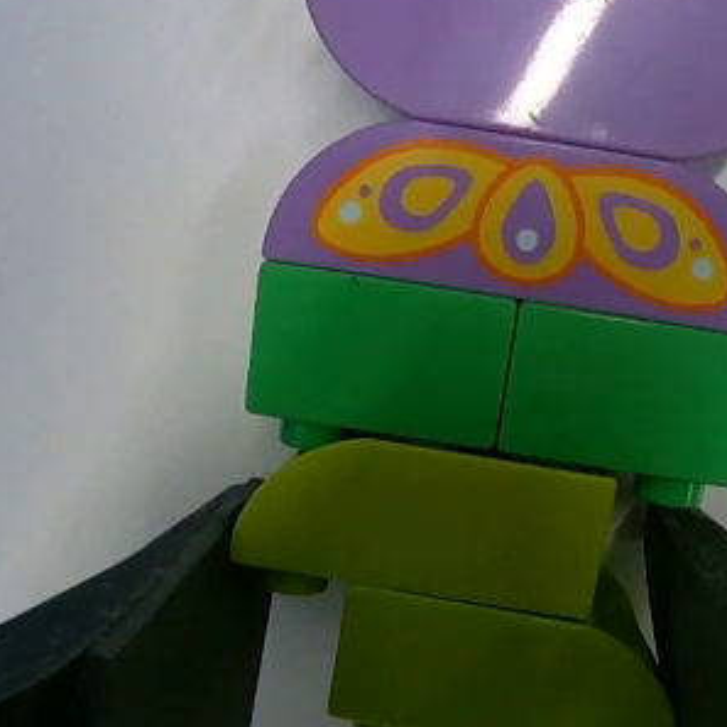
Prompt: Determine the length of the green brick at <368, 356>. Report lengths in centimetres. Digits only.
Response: 3.1

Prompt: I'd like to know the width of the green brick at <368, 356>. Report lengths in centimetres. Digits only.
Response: 1.9

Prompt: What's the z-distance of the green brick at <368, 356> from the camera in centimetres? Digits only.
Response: 11.7

